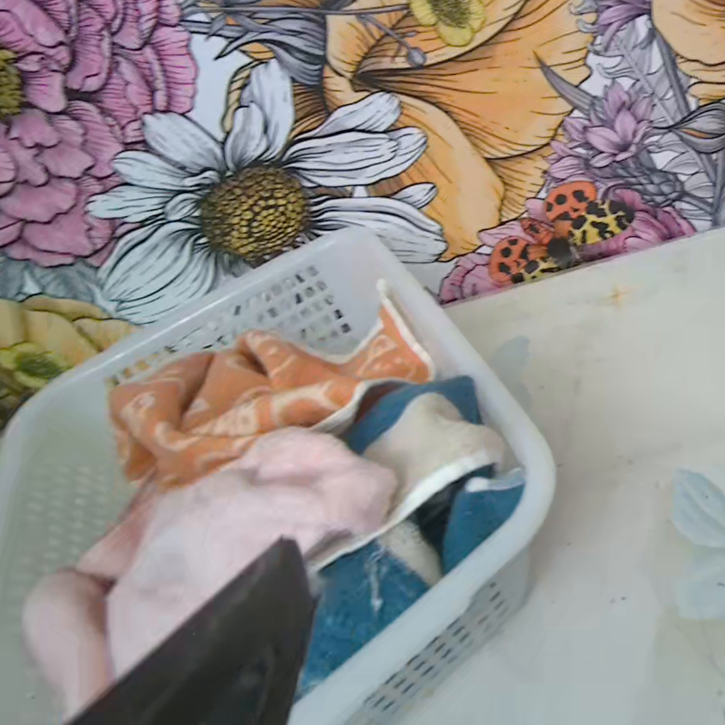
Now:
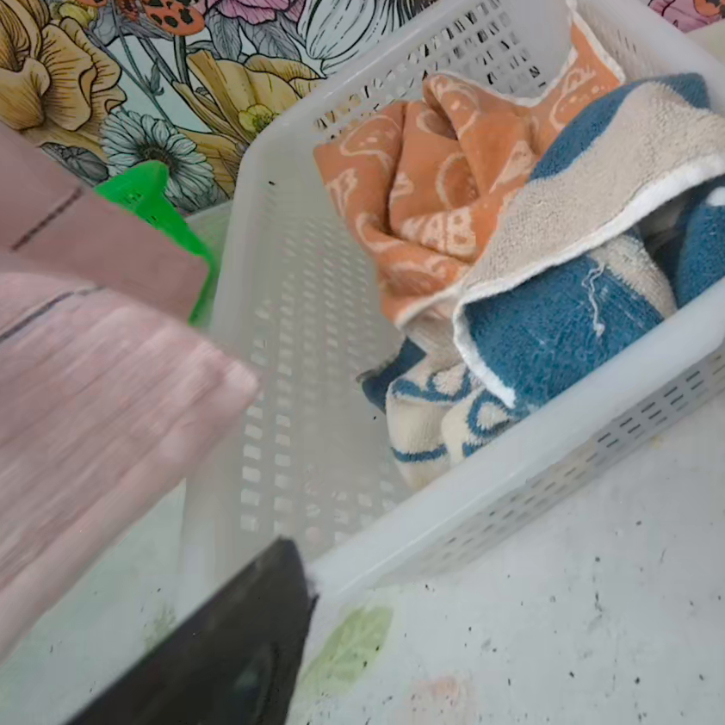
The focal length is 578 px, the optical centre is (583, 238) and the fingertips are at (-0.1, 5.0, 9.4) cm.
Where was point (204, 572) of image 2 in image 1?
out of view
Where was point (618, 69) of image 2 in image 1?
[416, 346]
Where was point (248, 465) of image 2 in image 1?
out of view
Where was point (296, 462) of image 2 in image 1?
out of view
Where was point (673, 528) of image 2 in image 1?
out of view
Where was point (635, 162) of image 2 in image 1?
[410, 463]
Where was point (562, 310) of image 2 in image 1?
[348, 590]
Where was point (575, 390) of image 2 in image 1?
[352, 661]
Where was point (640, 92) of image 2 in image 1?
[417, 403]
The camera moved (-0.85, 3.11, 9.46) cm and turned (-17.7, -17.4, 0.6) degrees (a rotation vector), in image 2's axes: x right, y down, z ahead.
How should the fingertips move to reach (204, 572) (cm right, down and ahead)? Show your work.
In image 1: out of view, so can't triangulate
Estimated depth: about 20.5 cm
Right of the camera: about -13.5 cm
Down from the camera: about 11.0 cm
From the fingertips = (right, down, depth) - fingertips = (-13.5, 11.0, 20.5) - (-0.1, 5.0, 9.4) = (-13.4, 6.0, 11.1) cm
Between the fingers? no
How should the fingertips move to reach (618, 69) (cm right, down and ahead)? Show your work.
In image 1: (416, 346)
Lens distortion: small, but non-square pixels can throw off triangulation
Estimated depth: about 32.1 cm
Right of the camera: about 1.9 cm
Down from the camera: about -8.8 cm
From the fingertips = (right, down, depth) - fingertips = (1.9, -8.8, 32.1) - (-0.1, 5.0, 9.4) = (2.0, -13.8, 22.7) cm
Between the fingers? no
